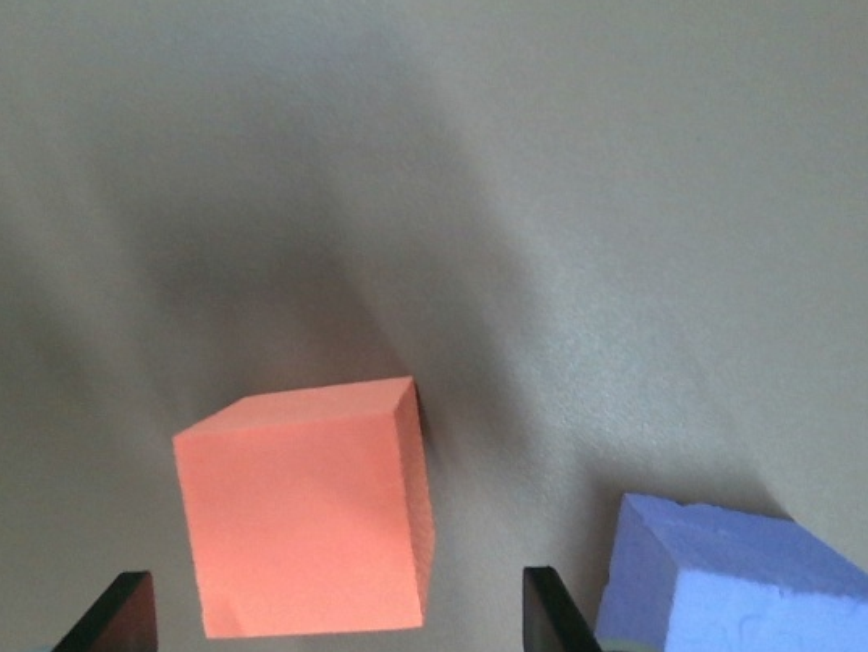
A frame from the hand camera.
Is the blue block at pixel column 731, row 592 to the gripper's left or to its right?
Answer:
Right
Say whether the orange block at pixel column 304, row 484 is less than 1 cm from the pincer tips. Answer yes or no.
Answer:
No
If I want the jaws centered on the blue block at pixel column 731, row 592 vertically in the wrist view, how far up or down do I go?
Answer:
Down by 0.2 cm
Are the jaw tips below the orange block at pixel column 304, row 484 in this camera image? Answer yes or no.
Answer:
Yes
